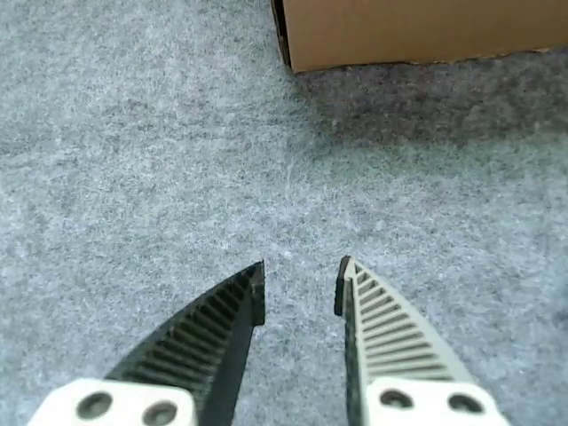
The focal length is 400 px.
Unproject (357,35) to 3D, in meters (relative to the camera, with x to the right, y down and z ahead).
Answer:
(0.027, -0.058, 0.136)

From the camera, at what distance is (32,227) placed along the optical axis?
0.157 meters

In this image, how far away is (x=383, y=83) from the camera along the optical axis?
15.5 cm

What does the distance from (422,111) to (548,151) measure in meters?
0.047

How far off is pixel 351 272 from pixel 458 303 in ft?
0.162

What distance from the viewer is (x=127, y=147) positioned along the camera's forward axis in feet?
0.522

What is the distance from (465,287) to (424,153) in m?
0.050

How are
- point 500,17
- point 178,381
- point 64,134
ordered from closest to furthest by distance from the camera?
1. point 178,381
2. point 500,17
3. point 64,134

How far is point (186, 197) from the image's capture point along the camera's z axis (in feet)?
0.506

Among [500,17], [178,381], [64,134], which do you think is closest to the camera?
[178,381]

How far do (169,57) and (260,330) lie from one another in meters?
0.112

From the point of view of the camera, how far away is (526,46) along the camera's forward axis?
0.149 m

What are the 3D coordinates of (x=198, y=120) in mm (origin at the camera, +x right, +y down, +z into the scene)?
(-31, -34, 159)

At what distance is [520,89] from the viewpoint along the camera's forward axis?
0.151 m

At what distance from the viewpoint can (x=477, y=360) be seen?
139mm

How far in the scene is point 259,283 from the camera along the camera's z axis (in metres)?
0.118

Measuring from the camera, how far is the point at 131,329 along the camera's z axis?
0.486 feet

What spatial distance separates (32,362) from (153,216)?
0.226 feet

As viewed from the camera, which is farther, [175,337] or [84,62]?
[84,62]

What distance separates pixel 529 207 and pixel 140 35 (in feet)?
0.534

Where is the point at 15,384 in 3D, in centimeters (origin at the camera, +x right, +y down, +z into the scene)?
(-9.6, 6.5, 14.8)

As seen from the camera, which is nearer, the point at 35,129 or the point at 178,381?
the point at 178,381

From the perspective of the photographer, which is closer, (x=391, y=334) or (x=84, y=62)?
(x=391, y=334)
